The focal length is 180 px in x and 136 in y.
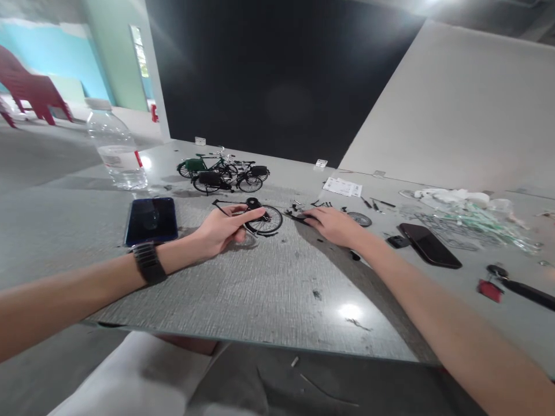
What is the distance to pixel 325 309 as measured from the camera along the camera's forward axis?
0.843ft

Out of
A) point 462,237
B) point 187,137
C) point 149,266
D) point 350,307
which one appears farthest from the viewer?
point 187,137

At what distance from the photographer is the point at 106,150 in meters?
0.36

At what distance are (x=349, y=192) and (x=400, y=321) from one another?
46.6 cm

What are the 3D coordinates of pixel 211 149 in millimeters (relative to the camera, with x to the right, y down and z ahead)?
(-304, -357, 808)

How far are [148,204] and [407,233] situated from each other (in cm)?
68.3

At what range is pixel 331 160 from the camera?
0.83m

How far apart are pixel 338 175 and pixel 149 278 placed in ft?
2.49

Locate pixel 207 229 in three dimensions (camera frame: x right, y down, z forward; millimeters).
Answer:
(-102, 41, 258)

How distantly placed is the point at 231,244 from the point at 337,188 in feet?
1.50

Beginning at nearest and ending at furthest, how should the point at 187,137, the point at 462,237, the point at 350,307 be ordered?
the point at 350,307
the point at 462,237
the point at 187,137

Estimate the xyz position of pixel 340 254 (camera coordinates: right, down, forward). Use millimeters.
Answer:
(123, 119, 355)

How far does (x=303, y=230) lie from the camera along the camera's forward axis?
0.40 meters

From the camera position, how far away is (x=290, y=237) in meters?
0.37

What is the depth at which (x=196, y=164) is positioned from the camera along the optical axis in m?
0.46

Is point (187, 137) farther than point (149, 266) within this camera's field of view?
Yes

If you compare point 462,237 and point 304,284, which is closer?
point 304,284

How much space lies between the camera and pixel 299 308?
9.88 inches

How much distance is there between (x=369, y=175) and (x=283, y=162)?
417mm

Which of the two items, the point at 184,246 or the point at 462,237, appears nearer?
the point at 184,246

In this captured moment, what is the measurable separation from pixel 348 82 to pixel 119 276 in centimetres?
90.2

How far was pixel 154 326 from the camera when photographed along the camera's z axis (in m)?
0.20

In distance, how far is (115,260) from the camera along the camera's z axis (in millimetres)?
199
